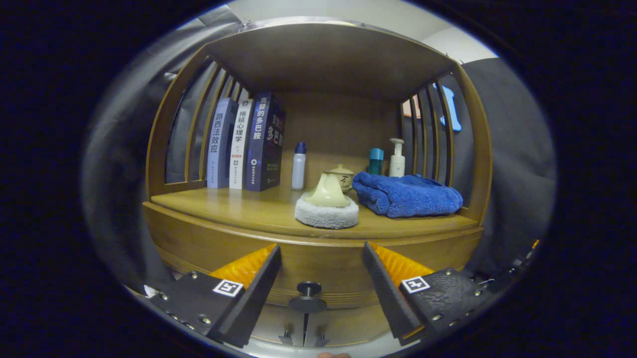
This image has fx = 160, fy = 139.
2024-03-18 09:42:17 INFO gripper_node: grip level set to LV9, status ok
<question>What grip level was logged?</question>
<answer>LV9</answer>
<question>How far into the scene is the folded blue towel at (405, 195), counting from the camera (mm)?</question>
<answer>202mm</answer>
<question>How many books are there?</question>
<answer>Three</answer>
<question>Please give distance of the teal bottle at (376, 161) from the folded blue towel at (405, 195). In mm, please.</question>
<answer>236mm</answer>
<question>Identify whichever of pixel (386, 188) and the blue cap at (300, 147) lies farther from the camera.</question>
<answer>the blue cap at (300, 147)</answer>
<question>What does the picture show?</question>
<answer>A fisheye view of a two-jawed gripper in front of a wooden cabinet shelf holding books, bottles, a blue towel and a pale yellow object on a fluffy white pad.</answer>
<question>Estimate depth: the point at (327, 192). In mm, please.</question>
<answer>181mm</answer>
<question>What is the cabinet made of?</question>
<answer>Wood, it seems</answer>
